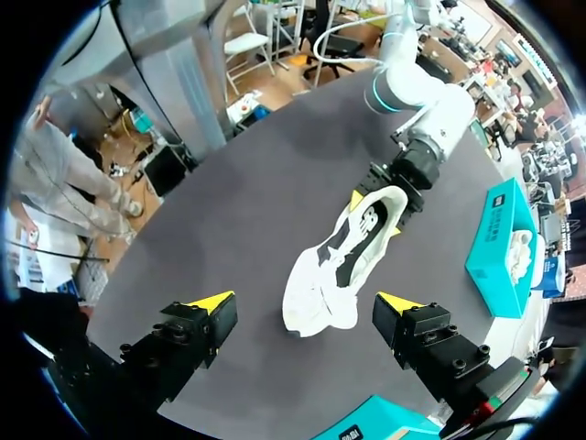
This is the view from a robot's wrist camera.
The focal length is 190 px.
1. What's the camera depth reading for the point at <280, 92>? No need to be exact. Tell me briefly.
54 inches, roughly.
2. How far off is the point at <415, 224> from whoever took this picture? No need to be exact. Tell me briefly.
16 inches.
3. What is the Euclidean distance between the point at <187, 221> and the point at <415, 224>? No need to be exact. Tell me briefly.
They're about 20 inches apart.
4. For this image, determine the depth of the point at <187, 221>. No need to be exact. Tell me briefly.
Somewhere near 13 inches.
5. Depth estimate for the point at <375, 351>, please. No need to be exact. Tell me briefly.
It's about 13 inches away.
